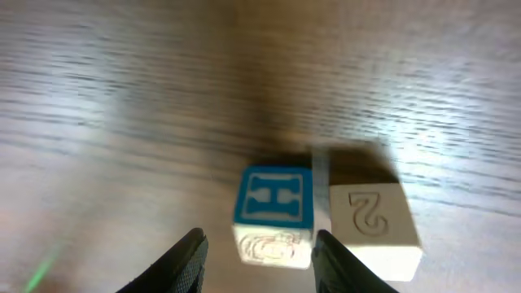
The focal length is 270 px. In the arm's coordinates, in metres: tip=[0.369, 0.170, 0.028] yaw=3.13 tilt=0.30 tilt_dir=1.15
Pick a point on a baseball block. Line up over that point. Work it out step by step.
Baseball block: at (273, 204)
Where the gripper would land: (259, 230)
Error right in the image ~ 0.004 m
Error up in the image ~ 0.004 m
Image right, in the arm's axes = (cos(yaw), sin(yaw)) = (cos(3.13), sin(3.13)) = (-1.000, 0.012)
Image up, in the arm's axes = (-sin(yaw), cos(yaw)) = (-0.012, -1.000)
Move = error right * image right + error up * image up = 0.004 * (-1.000, 0.012) + 0.004 * (-0.012, -1.000) = (-0.004, -0.004) m
Goal = tip + move = (0.369, 0.170) + (-0.004, -0.004) = (0.365, 0.166) m
Distance to move = sqrt((-0.004)**2 + (-0.004)**2) = 0.006 m
Lined up before moving (within 0.02 m)? 0.006 < 0.02, so yes
